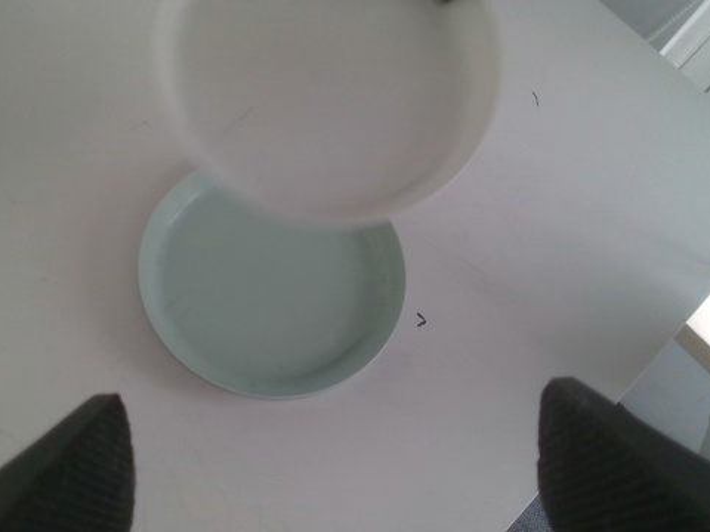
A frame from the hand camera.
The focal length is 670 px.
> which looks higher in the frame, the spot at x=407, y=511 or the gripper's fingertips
The gripper's fingertips.
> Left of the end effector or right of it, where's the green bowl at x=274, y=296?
left
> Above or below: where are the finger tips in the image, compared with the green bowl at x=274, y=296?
Below.
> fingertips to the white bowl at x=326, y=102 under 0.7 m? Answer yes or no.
Yes.
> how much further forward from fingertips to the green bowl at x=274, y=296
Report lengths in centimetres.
34.4
